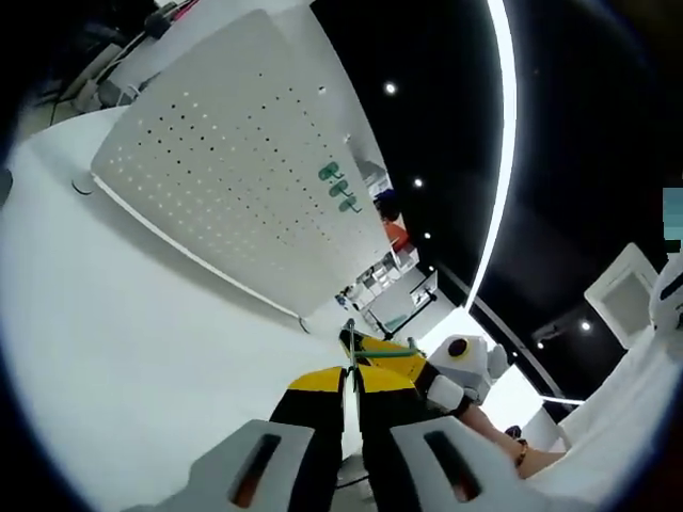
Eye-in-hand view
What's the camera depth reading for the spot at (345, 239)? Maybe 57.5cm.
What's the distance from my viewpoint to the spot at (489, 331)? That's 453.0cm.
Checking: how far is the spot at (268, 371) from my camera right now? 35.0cm.
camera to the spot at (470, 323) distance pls 486.9cm from the camera.
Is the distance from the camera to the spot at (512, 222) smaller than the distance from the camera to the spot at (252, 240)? No.
